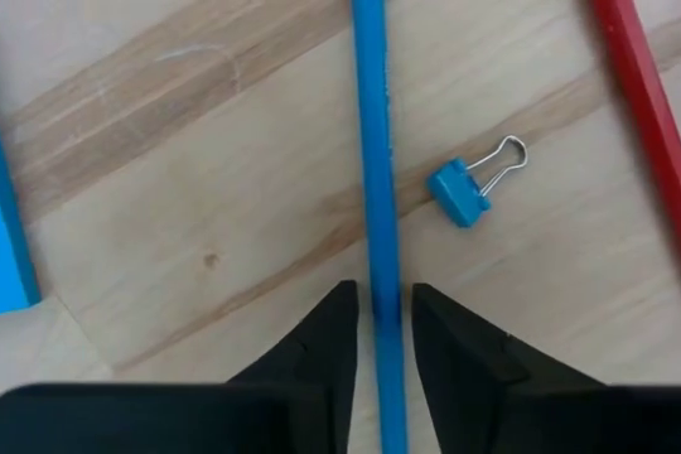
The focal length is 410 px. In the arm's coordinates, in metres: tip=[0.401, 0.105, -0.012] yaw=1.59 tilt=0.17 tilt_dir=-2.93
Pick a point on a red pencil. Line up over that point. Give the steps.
Red pencil: at (666, 177)
Spot straight below the gripper: (381, 298)
Error right in the picture: about 0.068 m
Error up in the picture: about 0.033 m
Picture right, in the arm's axes = (cos(yaw), sin(yaw)) = (cos(1.59), sin(1.59)) = (-0.019, 1.000)
Picture up, in the arm's axes = (-sin(yaw), cos(yaw)) = (-1.000, -0.019)
Move = error right * picture right + error up * picture up = 0.068 * (-0.019, 1.000) + 0.033 * (-1.000, -0.019) = (-0.034, 0.067) m
Target = tip + move = (0.401, 0.105) + (-0.034, 0.067) = (0.367, 0.172) m
Distance to move = sqrt((-0.034)^2 + 0.067^2) = 0.075 m
Already lined up (within 0.02 m)? 0.075 >= 0.02, so no
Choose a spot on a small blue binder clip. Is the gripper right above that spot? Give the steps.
Small blue binder clip: at (465, 189)
Spot straight below the gripper: (381, 298)
Error right in the picture: about 0.020 m
Error up in the picture: about 0.030 m
Picture right, in the arm's axes = (cos(yaw), sin(yaw)) = (cos(1.59), sin(1.59)) = (-0.019, 1.000)
Picture up, in the arm's axes = (-sin(yaw), cos(yaw)) = (-1.000, -0.019)
Move = error right * picture right + error up * picture up = 0.020 * (-0.019, 1.000) + 0.030 * (-1.000, -0.019) = (-0.030, 0.019) m
Target = tip + move = (0.401, 0.105) + (-0.030, 0.019) = (0.371, 0.124) m
Distance to move = sqrt((-0.030)^2 + 0.019^2) = 0.036 m
Lined up (within 0.02 m)? 0.036 >= 0.02, so no
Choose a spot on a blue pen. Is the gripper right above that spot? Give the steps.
Blue pen: at (376, 164)
Spot straight below the gripper: (381, 298)
Error right in the picture: about -0.002 m
Error up in the picture: about 0.035 m
Picture right, in the arm's axes = (cos(yaw), sin(yaw)) = (cos(1.59), sin(1.59)) = (-0.019, 1.000)
Picture up, in the arm's axes = (-sin(yaw), cos(yaw)) = (-1.000, -0.019)
Move = error right * picture right + error up * picture up = -0.002 * (-0.019, 1.000) + 0.035 * (-1.000, -0.019) = (-0.035, -0.003) m
Target = tip + move = (0.401, 0.105) + (-0.035, -0.003) = (0.366, 0.102) m
Distance to move = sqrt((-0.035)^2 + (-0.003)^2) = 0.035 m
Lined up (within 0.02 m)? 0.035 >= 0.02, so no
